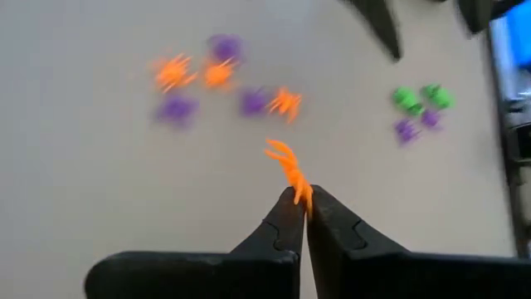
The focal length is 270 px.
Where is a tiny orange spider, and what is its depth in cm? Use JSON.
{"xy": [172, 78], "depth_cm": 21.4}
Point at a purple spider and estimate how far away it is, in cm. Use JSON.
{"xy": [406, 132], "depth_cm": 27.8}
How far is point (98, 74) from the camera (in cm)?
19.7
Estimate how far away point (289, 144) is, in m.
0.233
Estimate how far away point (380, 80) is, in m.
0.288
